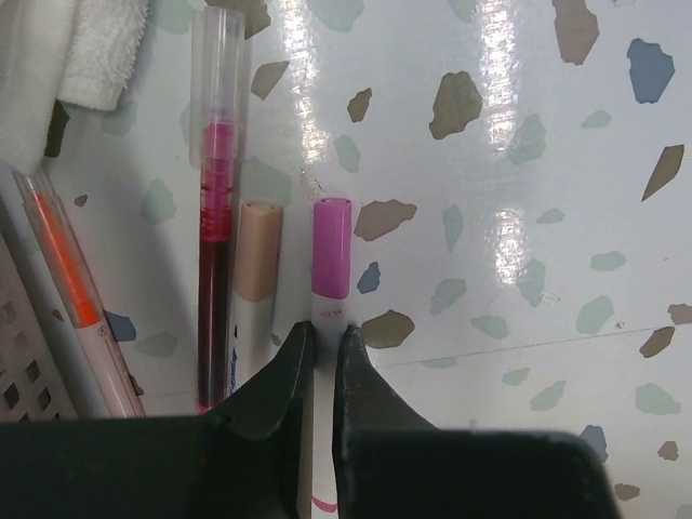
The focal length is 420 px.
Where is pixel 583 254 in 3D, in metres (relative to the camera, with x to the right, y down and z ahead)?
(0.077, -0.003, 0.141)

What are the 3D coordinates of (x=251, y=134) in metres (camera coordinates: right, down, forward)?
(-0.031, -0.040, 0.130)

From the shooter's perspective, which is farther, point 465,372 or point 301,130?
point 465,372

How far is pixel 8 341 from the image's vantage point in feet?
0.410

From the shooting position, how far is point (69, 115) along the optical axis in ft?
0.421

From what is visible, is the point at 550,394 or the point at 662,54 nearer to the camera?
the point at 662,54

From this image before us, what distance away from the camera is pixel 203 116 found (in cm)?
12.8

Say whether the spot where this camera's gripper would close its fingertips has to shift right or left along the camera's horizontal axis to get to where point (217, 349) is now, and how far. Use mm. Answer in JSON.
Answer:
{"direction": "left", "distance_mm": 39}

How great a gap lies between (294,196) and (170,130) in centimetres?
4.3

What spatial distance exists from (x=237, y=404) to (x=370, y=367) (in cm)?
3.5

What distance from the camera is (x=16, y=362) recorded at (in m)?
0.127

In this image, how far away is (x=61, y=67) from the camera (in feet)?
0.373

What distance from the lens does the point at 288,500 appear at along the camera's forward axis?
0.066m

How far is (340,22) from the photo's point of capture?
0.119 meters

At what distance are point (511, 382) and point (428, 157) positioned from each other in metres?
0.089

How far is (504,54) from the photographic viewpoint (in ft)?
0.398

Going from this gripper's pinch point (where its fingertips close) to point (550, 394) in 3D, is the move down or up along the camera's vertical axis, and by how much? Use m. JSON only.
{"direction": "down", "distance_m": 0.025}

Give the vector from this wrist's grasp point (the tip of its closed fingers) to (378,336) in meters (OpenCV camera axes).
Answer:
(0.018, 0.002, 0.004)

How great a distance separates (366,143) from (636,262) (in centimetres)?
9.9

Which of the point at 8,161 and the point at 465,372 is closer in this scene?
the point at 8,161

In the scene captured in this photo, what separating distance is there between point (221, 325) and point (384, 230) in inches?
2.55

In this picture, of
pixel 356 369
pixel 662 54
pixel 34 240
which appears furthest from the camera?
pixel 34 240

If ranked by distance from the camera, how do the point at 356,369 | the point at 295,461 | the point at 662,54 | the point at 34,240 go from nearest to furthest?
the point at 295,461 < the point at 356,369 < the point at 662,54 < the point at 34,240

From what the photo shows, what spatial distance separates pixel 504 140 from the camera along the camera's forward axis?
0.129 metres

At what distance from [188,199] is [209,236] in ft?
0.050

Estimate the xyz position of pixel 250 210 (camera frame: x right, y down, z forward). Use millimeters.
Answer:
(-32, -16, 130)

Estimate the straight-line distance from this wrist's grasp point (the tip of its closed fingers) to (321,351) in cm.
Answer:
0.8
